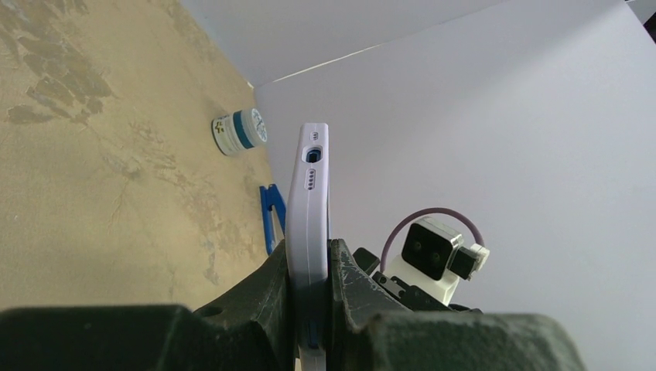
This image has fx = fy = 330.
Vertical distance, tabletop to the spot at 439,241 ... 10.1 inches
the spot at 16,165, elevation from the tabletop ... 0.0 inches
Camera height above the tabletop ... 8.4 inches
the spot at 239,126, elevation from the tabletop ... 1.8 inches
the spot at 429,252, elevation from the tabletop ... 9.8 inches
